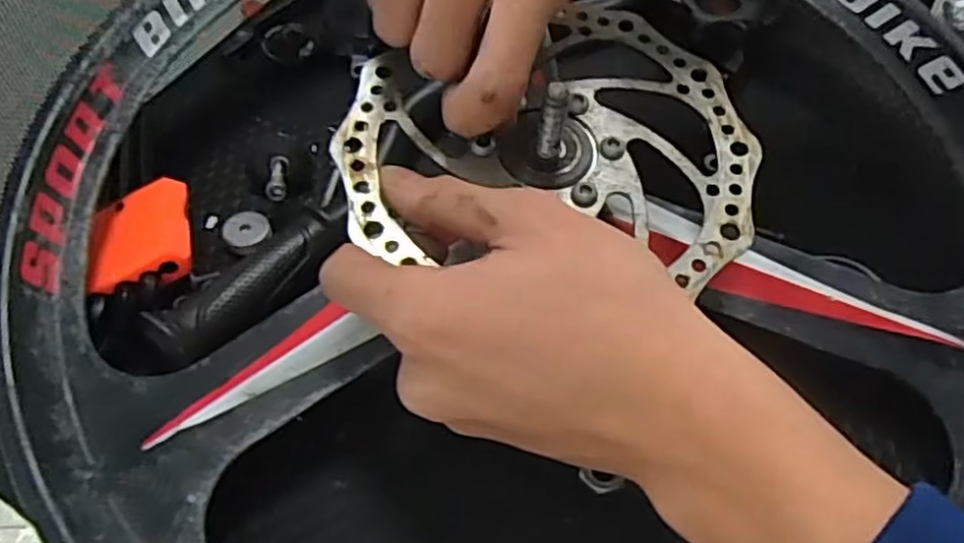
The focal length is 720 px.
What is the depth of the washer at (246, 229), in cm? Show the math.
Edges: (221, 229), (271, 229)
Actual span ≈ 2.3 cm
Span in pixels = 271 − 221 = 50 px
Distance = focal length × actual span / span in pixels = 720 × 2.3 / 50 = 33.1 cm
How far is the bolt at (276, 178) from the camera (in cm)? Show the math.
Edges: (277, 155), (275, 201)
Actual span ≈ 2.2 cm
Span in pixels = √((277 − 275)² + (201 − 155)²) = 46 px
Distance = focal length × actual span / span in pixels = 720 × 2.2 / 46 = 34.4 cm
